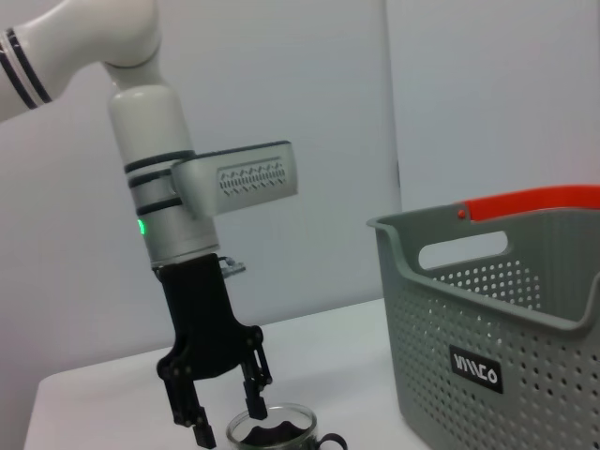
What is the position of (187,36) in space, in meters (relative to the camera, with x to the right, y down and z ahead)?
(-0.179, -0.287, 0.860)

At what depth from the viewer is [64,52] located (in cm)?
45.4

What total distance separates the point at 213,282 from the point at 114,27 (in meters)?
0.220

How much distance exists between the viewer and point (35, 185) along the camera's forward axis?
2.715ft

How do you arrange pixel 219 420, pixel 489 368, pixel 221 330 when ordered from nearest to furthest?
1. pixel 489 368
2. pixel 221 330
3. pixel 219 420

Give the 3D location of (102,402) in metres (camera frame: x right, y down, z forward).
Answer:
(-0.245, 0.212, 0.690)

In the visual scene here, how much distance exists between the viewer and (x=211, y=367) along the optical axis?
0.471 metres

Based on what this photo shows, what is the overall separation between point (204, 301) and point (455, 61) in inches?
20.49

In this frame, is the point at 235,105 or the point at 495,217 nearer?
the point at 495,217

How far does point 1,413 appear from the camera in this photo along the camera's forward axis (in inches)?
32.84

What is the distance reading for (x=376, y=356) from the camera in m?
0.720

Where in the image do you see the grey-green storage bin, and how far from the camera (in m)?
[506,328], 0.363 m

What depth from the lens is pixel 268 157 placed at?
478mm

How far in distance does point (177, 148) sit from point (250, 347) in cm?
18.3

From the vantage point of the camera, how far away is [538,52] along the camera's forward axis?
2.156 ft

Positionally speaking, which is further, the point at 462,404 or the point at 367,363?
the point at 367,363

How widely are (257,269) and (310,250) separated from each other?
0.310 feet

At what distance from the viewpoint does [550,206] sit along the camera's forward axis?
0.617 metres
